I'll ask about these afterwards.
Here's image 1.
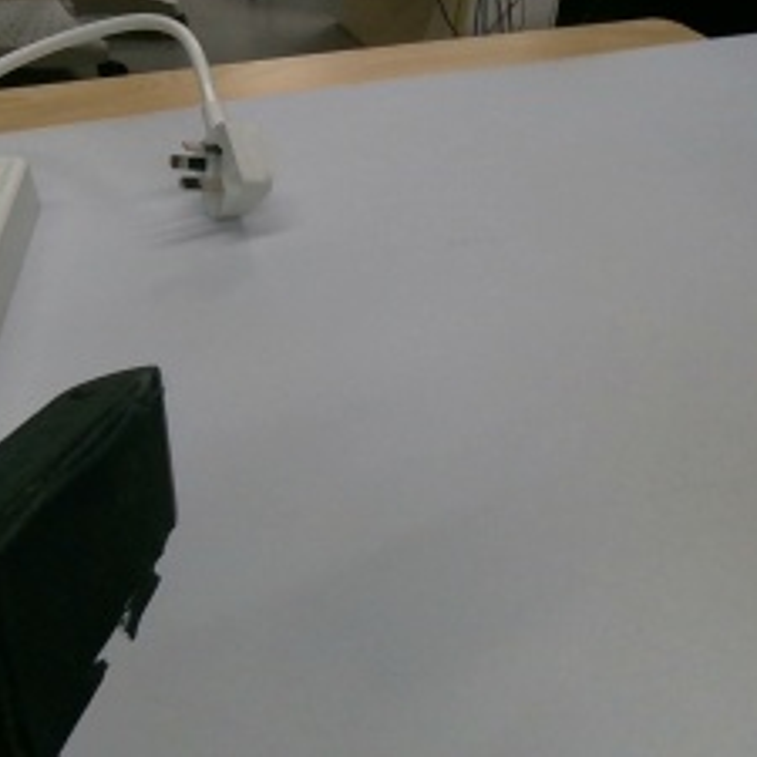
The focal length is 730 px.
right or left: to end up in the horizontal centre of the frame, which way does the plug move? right
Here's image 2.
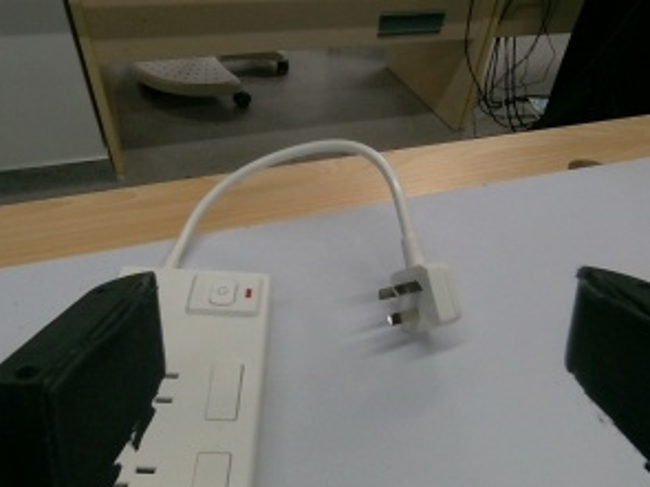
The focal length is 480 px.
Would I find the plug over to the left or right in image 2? right
